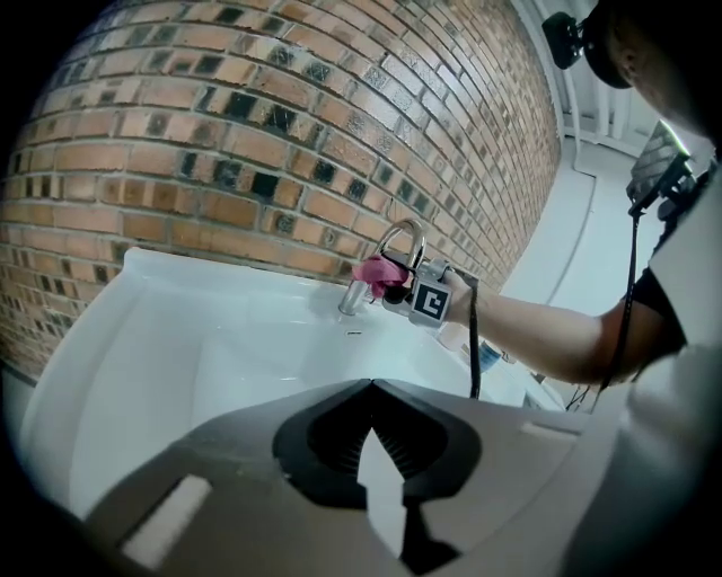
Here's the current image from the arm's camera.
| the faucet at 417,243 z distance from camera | 253mm. |
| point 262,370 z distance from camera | 256mm. |
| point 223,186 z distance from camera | 221mm. |
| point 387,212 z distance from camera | 401mm. |
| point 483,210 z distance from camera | 564mm. |
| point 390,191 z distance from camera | 372mm. |
